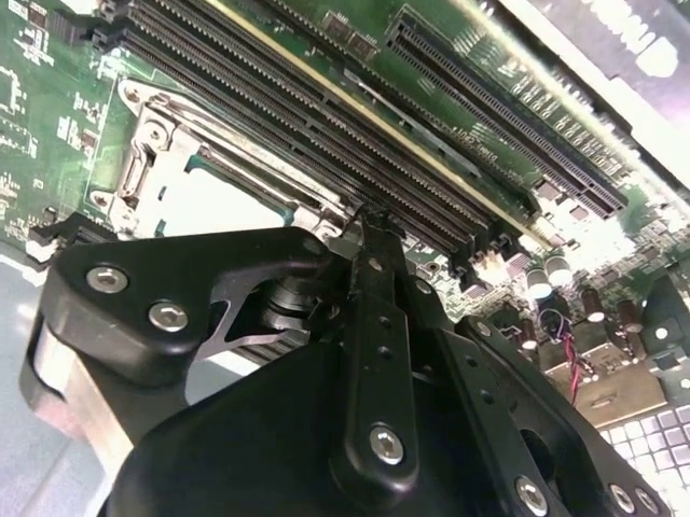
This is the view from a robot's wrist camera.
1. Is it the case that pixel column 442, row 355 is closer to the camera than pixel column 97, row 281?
nope
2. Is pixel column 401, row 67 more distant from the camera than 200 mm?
nope
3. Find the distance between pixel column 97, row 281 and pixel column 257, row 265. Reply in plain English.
They're about 34 mm apart.
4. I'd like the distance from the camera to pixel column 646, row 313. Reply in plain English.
170 mm, roughly.
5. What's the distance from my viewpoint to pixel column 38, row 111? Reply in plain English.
Its depth is about 153 mm.
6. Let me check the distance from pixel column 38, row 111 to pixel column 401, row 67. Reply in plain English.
About 131 mm, straight-line.
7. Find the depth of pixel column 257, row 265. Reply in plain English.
It's 96 mm away.
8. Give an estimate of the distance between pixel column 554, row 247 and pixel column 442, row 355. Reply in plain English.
About 91 mm.
